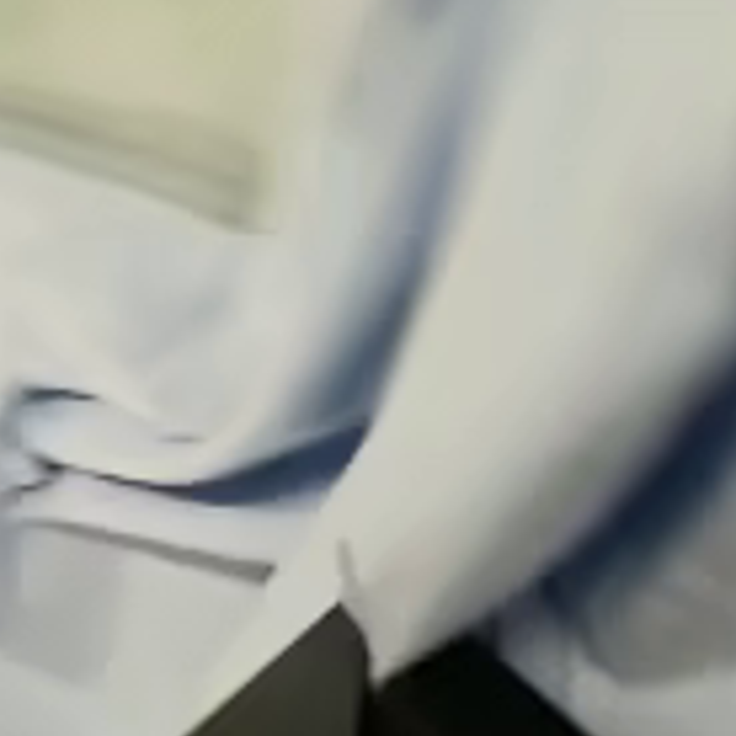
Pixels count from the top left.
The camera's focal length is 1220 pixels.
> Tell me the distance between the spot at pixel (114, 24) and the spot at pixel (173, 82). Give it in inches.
About 0.9 in.
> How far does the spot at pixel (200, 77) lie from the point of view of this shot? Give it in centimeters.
About 27.9 cm.
